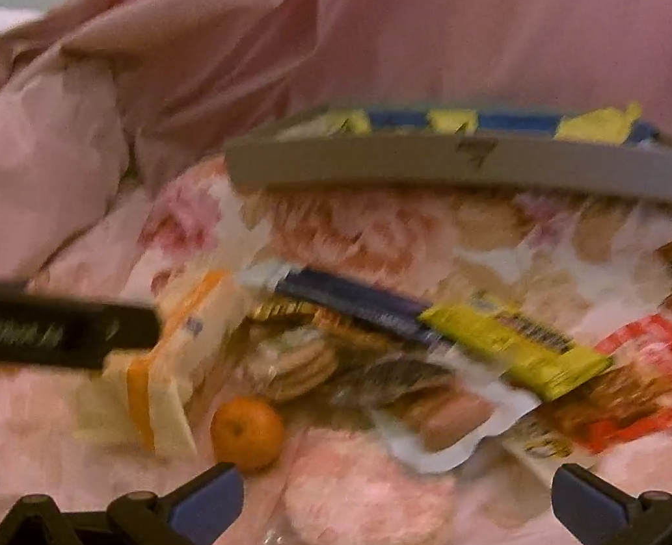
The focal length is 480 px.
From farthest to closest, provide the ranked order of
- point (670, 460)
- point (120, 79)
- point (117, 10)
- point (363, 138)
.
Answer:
point (120, 79) > point (117, 10) > point (363, 138) > point (670, 460)

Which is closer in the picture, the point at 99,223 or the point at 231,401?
the point at 231,401

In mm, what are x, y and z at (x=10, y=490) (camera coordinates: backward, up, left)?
(-206, -111, 191)

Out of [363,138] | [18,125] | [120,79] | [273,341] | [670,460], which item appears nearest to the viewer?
[670,460]

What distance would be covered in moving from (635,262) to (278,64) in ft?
1.416

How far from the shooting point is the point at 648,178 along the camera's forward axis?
26.4 cm

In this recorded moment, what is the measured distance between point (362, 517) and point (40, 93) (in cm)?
46.5

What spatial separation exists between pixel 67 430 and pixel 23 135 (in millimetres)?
276

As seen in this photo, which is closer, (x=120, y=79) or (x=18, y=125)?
(x=18, y=125)

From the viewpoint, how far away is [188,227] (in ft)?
1.326

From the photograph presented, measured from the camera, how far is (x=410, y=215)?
345 millimetres

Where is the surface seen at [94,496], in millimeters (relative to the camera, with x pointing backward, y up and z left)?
(-205, -108, 128)

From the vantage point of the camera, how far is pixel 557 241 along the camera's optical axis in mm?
319

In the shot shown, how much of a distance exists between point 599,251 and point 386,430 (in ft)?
0.700

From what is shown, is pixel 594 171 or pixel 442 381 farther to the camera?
pixel 594 171

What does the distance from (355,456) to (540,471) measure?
80 millimetres

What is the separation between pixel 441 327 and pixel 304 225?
151mm

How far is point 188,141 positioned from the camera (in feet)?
1.800

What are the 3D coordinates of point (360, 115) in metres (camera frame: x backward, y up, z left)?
(-0.553, 0.188, -0.025)

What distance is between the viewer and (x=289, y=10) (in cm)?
49.8

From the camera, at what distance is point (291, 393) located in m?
0.235

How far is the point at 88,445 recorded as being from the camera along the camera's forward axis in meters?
0.234

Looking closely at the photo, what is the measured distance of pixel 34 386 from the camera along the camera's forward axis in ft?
0.904
